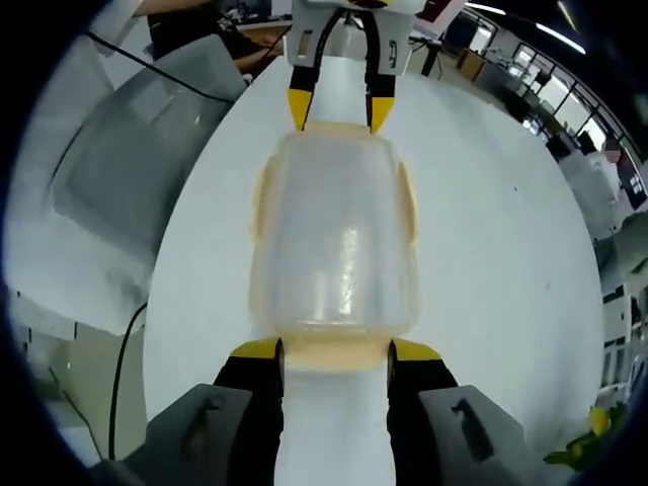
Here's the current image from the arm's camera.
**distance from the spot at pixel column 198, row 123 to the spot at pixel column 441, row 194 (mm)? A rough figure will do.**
That's roughly 437 millimeters.

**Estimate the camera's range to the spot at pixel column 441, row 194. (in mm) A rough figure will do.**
Looks like 271 millimeters.

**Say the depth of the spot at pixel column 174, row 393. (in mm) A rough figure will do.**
I'd estimate 140 millimeters.

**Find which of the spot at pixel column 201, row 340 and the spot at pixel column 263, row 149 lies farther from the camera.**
I'd go with the spot at pixel column 263, row 149.

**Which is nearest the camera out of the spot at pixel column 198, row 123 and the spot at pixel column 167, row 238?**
That would be the spot at pixel column 167, row 238.

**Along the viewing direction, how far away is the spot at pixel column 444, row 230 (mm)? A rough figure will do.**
About 248 millimeters from the camera.

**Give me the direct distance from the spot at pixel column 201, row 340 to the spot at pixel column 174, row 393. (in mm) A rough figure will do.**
Close to 78 millimeters.

